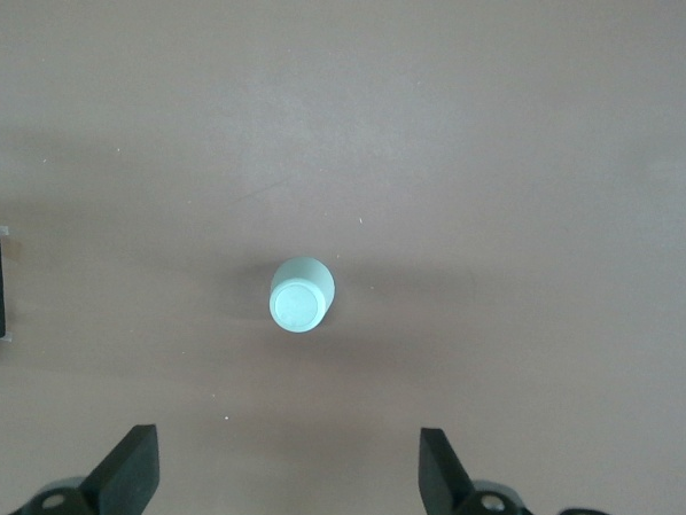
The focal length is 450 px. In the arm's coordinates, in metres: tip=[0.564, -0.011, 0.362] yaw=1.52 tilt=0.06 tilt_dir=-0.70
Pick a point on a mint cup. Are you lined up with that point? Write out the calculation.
Mint cup: pixel (301, 296)
Going straight down, the gripper lands at: (318, 292)
Offset right in the picture ≈ -0.017 m
Offset up in the picture ≈ -0.003 m
Picture right, in the arm's axes = (cos(yaw), sin(yaw)) = (cos(1.52), sin(1.52)) = (0.051, 0.999)
Picture up, in the arm's axes = (-sin(yaw), cos(yaw)) = (-0.999, 0.051)
Move = offset right × picture right + offset up × picture up = -0.017 × (0.051, 0.999) + (-0.003) × (-0.999, 0.051) = (0.002, -0.017) m
New position = tip + move = (0.564, -0.011) + (0.002, -0.017) = (0.566, -0.028) m
Length of the move = √(0.002² + (-0.017)²) = 0.017 m
Lined up (within 0.02 m)? 0.017 < 0.02, so yes
